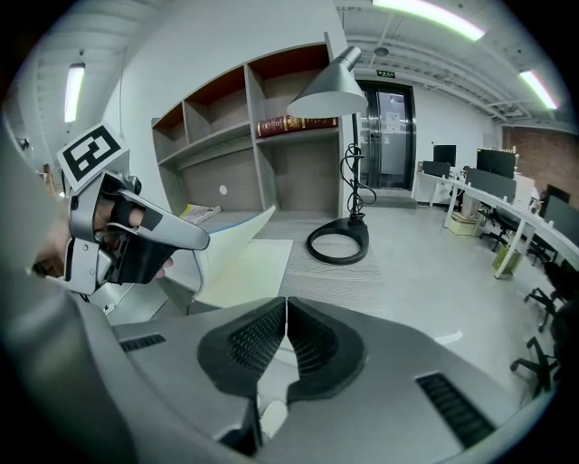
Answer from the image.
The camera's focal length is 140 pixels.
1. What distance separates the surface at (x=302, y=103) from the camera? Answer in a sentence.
Seen from the camera, the surface at (x=302, y=103) lies at a depth of 171 mm.
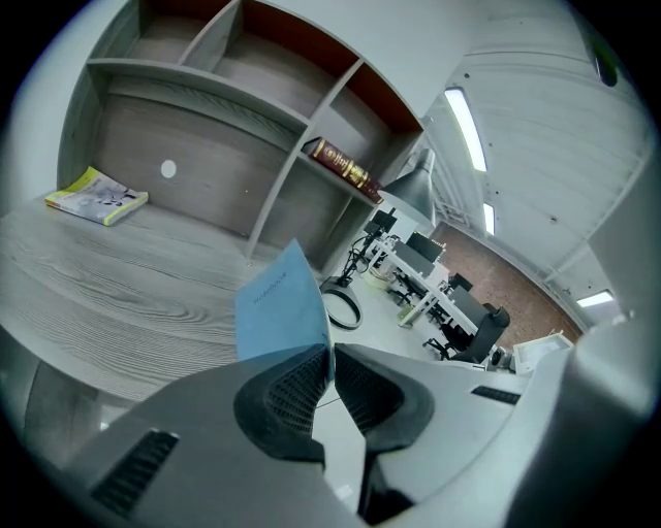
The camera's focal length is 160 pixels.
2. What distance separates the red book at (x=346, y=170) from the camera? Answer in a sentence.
Seen from the camera, the red book at (x=346, y=170) lies at a depth of 308 mm.
